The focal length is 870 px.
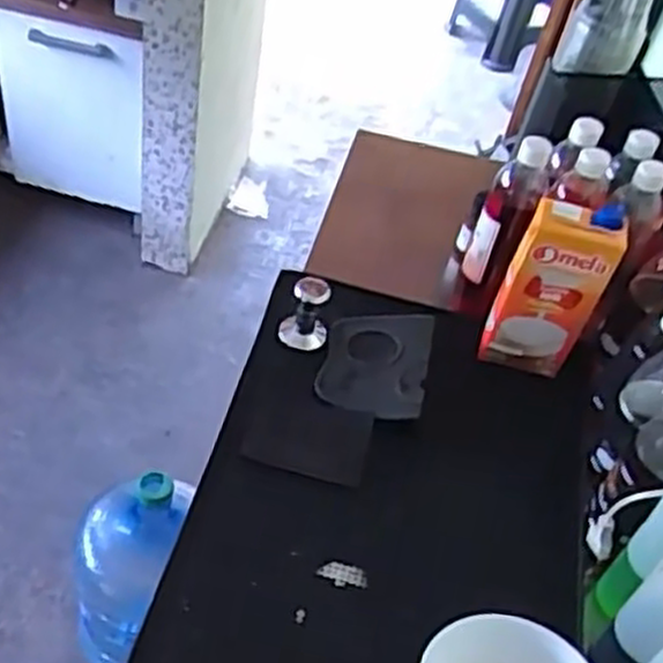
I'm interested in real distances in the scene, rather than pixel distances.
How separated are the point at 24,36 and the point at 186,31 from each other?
52.0 centimetres

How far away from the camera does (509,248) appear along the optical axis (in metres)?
1.075

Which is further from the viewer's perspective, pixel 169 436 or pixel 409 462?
pixel 169 436

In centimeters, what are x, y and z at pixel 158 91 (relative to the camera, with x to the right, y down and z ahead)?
(-42.0, -55.6, 214.4)

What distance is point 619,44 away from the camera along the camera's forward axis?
3.930ft

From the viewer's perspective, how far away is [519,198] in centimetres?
108.3

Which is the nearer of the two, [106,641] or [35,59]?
[106,641]

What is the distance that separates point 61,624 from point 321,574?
0.988 metres

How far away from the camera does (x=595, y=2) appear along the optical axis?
1182 mm

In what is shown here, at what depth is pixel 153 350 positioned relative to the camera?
2.292m

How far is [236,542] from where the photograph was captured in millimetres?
853

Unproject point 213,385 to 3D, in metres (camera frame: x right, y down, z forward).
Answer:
(-0.309, 0.144, 2.225)

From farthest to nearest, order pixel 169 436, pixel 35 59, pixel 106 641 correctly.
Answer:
pixel 35 59
pixel 169 436
pixel 106 641

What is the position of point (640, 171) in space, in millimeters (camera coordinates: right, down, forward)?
(334, -166, 1053)

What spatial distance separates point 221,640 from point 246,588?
6.0cm

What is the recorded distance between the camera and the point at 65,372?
200.0 cm

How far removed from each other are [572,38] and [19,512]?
53.66 inches

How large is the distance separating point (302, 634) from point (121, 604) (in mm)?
631

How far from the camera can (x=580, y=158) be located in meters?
1.046

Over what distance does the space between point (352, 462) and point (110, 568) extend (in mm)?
571

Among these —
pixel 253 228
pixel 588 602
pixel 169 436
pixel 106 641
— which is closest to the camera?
pixel 588 602

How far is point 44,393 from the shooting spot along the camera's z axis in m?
1.965
